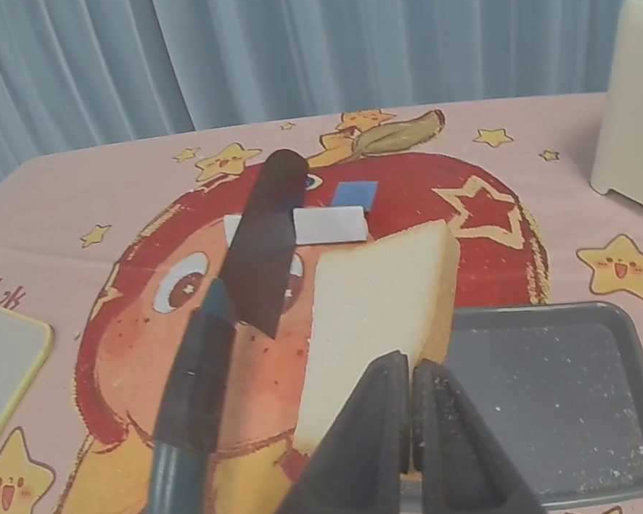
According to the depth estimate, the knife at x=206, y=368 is 0.175m from the camera.
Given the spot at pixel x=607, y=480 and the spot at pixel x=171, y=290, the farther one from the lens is the spot at pixel x=171, y=290.
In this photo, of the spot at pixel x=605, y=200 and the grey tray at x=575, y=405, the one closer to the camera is the grey tray at x=575, y=405.
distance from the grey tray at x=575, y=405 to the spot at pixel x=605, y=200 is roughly 0.179m
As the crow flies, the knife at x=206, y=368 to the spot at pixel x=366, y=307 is 0.093m.
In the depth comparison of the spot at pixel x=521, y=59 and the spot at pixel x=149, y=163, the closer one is the spot at pixel x=149, y=163.
